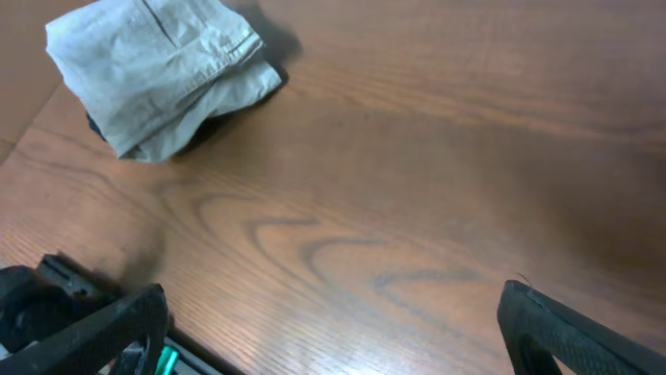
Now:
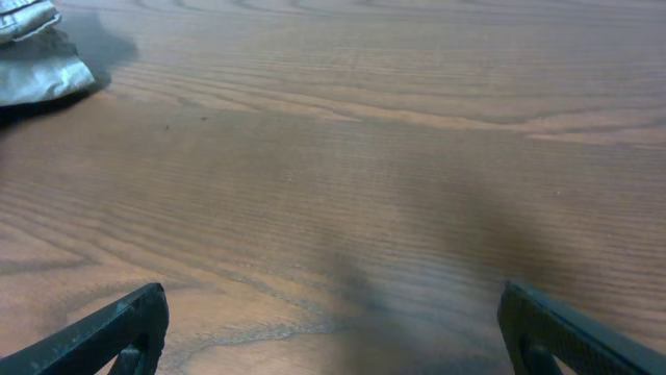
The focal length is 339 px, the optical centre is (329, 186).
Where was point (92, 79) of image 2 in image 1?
[279, 80]
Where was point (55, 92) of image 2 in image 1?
[261, 95]
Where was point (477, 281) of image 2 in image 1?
[565, 260]
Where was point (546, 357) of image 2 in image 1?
on the gripper
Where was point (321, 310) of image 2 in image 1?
[459, 266]
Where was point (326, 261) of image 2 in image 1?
[462, 236]
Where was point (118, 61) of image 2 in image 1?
[288, 56]
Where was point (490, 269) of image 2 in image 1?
[576, 253]
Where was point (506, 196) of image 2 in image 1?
[602, 200]
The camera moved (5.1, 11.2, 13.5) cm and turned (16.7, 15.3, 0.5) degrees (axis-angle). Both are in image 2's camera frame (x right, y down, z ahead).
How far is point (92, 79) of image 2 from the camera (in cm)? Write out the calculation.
In image 1: (279, 80)
Lens distortion: small
Corrected for the turn = (279, 80) rotated by (-16.7, -15.3, -0.5) degrees = (184, 179)
Shift in y = 179 − 79 = 100 px
Pixels from centre = 179 − 186 = -7 px
Depth = (focal length × move down − pixels from centre × move ahead) / shift = (339 × 11.2 − (-7) × 13.5) / 100 = (3796.8 − (-94.5)) / 100 = 3891.3 / 100 = 38.9 cm
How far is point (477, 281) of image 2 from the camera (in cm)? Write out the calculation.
In image 1: (565, 260)
Lens distortion: small
Corrected for the turn = (565, 260) rotated by (-16.7, -15.3, -0.5) degrees = (466, 353)
Shift in y = 353 − 281 = 72 px
Pixels from centre = 353 − 186 = 167 px
Depth = (focal length × move down − pixels from centre × move ahead) / shift = (339 × 11.2 − 167 × 13.5) / 72 = (3796.8 − 2254.5) / 72 = 1542.3 / 72 = 21.4 cm
